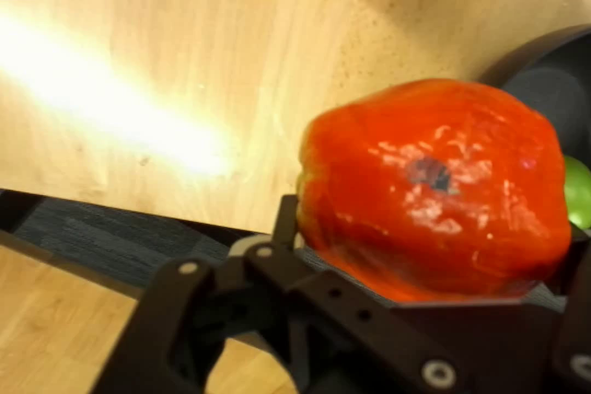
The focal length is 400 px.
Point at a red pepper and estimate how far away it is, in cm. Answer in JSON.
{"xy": [431, 214], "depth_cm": 11.2}
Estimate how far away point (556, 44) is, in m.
0.205
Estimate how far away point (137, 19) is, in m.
0.226
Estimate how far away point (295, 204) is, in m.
0.143
